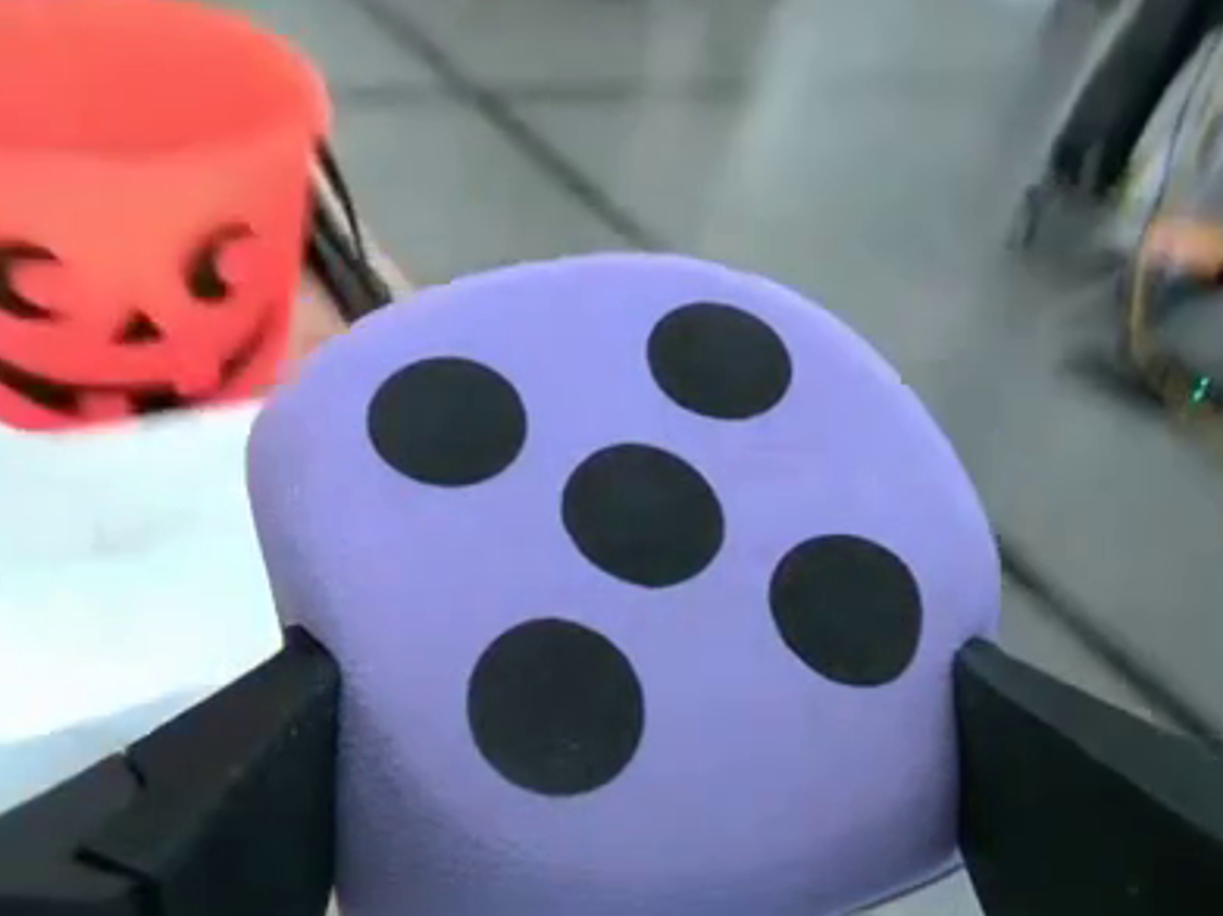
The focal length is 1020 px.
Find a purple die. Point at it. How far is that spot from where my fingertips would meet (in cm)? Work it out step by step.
Where the fingertips would meet: at (651, 674), depth: about 10.9 cm
Purple die: at (630, 545), depth: about 10.1 cm
Ahead = object depth - fingertip depth = 10.1 - 10.9 = -0.8 cm
Right of the fingertips: about -0.3 cm
Down from the fingertips: about -1.4 cm
Total distance = sqrt(ahead^2 + right^2 + down^2) = sqrt((-0.8)^2 + (-0.3)^2 + (-1.4)^2) = 1.6 cm
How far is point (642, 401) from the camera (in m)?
0.110
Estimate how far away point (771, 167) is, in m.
3.124
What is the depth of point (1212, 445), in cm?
230.1
